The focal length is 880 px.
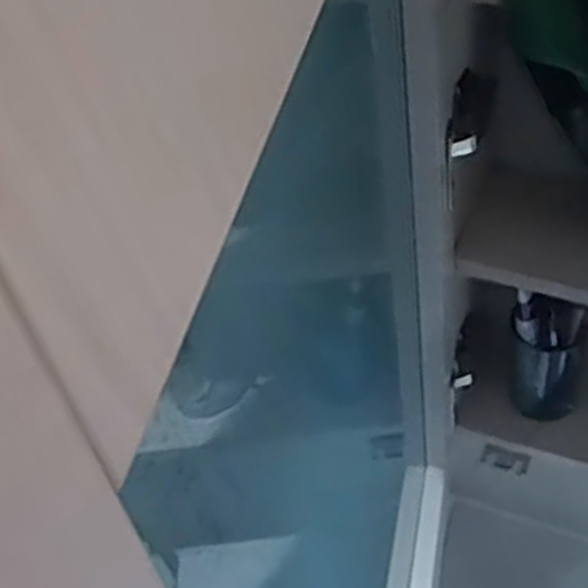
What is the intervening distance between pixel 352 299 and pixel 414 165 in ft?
0.834

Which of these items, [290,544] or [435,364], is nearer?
[435,364]

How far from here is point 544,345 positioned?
0.740m

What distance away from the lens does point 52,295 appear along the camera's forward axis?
109 millimetres

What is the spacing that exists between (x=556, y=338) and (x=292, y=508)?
464 mm

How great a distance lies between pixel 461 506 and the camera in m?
1.128

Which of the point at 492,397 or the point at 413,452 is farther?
the point at 492,397

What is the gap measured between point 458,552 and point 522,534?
87 millimetres

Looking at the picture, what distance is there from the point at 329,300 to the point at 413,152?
0.273 meters

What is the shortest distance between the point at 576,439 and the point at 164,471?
48.4cm

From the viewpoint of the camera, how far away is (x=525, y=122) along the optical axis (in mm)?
669

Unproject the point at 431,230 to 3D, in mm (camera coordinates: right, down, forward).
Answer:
(88, -41, 554)

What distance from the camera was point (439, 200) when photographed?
544mm

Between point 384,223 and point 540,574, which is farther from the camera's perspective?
point 540,574

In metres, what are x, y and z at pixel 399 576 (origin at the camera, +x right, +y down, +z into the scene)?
(0.083, 0.216, 0.686)

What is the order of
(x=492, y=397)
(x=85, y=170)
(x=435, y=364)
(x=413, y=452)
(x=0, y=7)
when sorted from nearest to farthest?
(x=0, y=7), (x=85, y=170), (x=435, y=364), (x=413, y=452), (x=492, y=397)

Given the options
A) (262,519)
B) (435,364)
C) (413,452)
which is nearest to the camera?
(435,364)

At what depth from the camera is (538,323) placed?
2.399ft

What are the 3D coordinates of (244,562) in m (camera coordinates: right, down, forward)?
(-0.053, 0.311, 1.062)

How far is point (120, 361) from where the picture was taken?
126mm

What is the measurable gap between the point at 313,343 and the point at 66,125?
706 millimetres

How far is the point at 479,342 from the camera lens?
855 mm

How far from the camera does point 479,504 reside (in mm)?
1128
